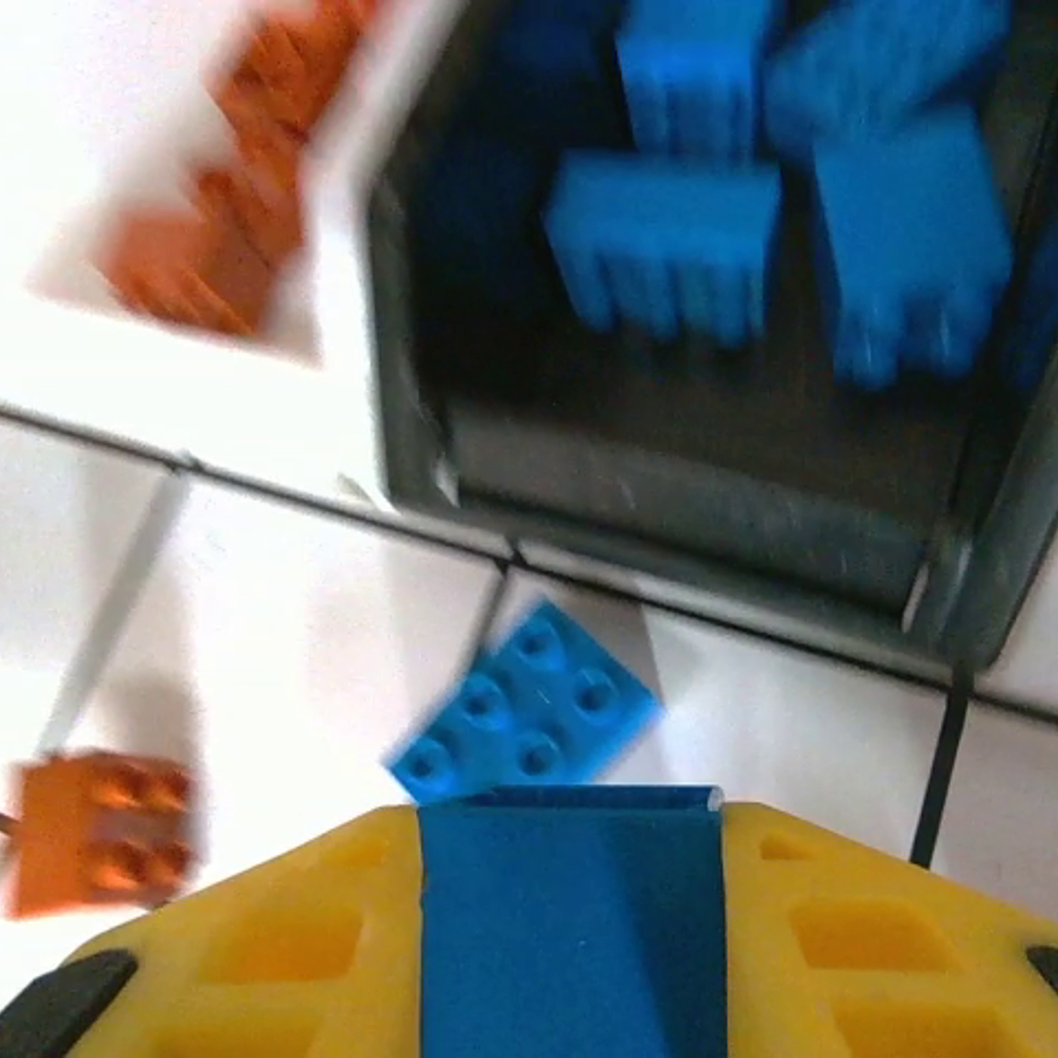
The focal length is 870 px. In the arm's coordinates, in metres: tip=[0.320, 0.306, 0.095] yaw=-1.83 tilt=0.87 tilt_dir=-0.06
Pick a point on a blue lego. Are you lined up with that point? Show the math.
Blue lego: at (563, 929)
Where the gripper would land if lowered straight down: (569, 859)
Offset right in the picture ≈ 0.006 m
Offset up in the picture ≈ -0.006 m
Picture right, in the arm's axes = (cos(yaw), sin(yaw)) = (cos(-1.83), sin(-1.83)) = (-0.256, -0.967)
Picture up, in the arm's axes = (-sin(yaw), cos(yaw)) = (0.967, -0.256)
Move = offset right × picture right + offset up × picture up = 0.006 × (-0.256, -0.967) + (-0.006) × (0.967, -0.256) = (-0.007, -0.004) m
Target = tip + move = (0.320, 0.306) + (-0.007, -0.004) = (0.313, 0.302) m
Distance to move = √((-0.007)² + (-0.004)²) = 0.008 m
Lined up (within 0.02 m)? 0.008 < 0.02, so yes
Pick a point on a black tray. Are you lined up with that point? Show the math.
Black tray: at (684, 519)
Where the gripper would land if lowered straight down: (569, 859)
Offset right in the picture ≈ 0.011 m
Offset up in the picture ≈ 0.060 m
Picture right, in the arm's axes = (cos(yaw), sin(yaw)) = (cos(-1.83), sin(-1.83)) = (-0.256, -0.967)
Picture up, in the arm's axes = (-sin(yaw), cos(yaw)) = (0.967, -0.256)
Move = offset right × picture right + offset up × picture up = 0.011 × (-0.256, -0.967) + 0.060 × (0.967, -0.256) = (0.055, -0.026) m
Target = tip + move = (0.320, 0.306) + (0.055, -0.026) = (0.375, 0.280) m
Distance to move = √(0.055² + (-0.026)²) = 0.061 m
Lined up (within 0.02 m)? 0.061 ≥ 0.02, so no
